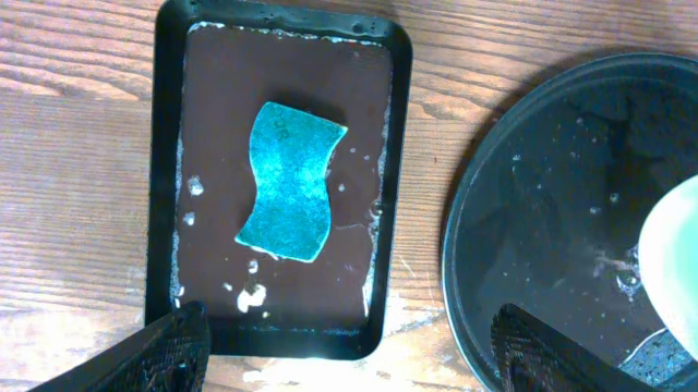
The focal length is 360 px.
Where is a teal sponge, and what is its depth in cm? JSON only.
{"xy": [290, 179], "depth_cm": 28.4}
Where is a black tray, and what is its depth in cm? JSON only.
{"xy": [545, 218], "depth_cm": 32.8}
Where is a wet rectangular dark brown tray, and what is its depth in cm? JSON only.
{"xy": [175, 131], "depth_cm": 28.6}
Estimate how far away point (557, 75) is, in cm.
30.6
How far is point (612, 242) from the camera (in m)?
0.337
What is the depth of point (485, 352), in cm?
33.6
